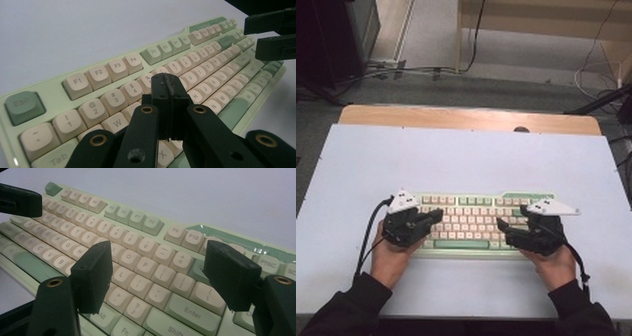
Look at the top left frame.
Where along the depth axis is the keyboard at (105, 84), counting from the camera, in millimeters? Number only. 134
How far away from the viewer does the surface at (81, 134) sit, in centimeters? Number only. 10.5
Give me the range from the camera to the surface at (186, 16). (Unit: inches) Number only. 13.0
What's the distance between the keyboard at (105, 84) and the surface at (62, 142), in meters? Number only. 0.055
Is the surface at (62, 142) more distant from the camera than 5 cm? yes
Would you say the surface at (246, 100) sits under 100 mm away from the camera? no
